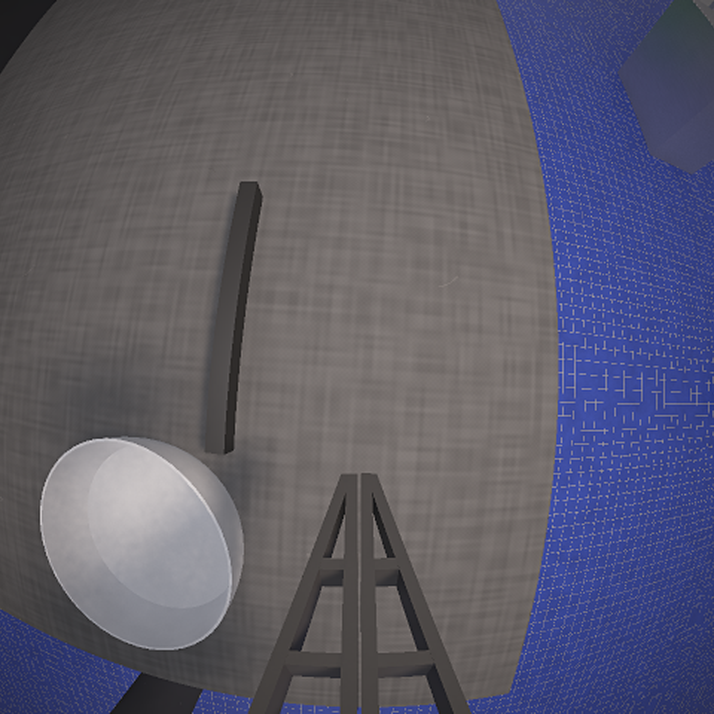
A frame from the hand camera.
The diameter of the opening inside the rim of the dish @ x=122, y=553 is 11.3 cm.
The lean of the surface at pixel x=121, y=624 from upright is 2 deg.
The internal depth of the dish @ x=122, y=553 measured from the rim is 4.1 cm.
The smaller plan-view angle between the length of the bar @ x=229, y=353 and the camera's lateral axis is 86 deg.
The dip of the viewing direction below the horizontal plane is 83 deg.
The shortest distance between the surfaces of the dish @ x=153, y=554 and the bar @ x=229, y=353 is 0.8 cm.
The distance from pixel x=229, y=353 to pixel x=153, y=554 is 13.1 cm.
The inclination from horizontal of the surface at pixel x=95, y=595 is 86 deg.
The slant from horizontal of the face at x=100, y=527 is 0 deg.
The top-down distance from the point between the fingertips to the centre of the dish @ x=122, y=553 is 12.5 cm.
